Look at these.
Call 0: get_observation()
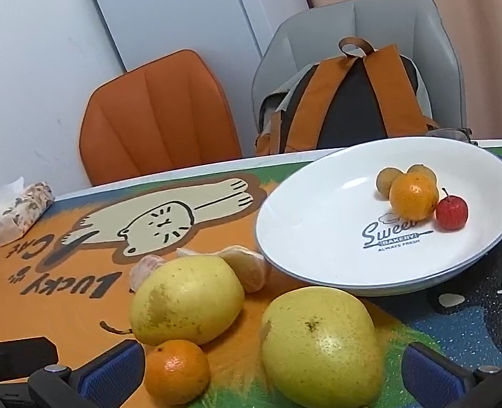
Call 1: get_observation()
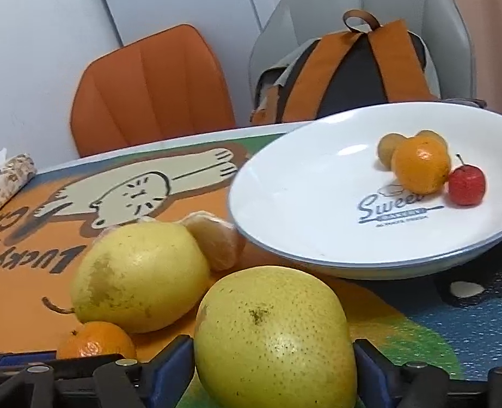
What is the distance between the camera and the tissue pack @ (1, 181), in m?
0.633 m
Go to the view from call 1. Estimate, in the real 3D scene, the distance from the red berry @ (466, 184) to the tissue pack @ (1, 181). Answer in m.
0.709 m
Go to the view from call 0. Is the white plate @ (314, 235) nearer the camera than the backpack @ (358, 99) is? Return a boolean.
true
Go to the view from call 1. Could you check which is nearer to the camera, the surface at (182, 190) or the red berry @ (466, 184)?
the red berry @ (466, 184)
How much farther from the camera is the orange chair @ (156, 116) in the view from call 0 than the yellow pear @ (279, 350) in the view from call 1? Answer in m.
1.071 m
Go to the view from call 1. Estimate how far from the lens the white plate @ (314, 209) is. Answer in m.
0.278 m
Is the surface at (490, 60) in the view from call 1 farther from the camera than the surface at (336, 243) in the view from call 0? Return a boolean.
true
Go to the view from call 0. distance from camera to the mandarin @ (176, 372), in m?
0.229 m
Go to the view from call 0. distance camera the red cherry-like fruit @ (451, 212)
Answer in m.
0.279 m
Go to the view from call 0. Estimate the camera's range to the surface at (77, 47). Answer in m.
1.153 m
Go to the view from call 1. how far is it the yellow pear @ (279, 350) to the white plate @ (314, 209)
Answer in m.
0.174 m
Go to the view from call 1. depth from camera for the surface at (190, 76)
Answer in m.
1.055 m
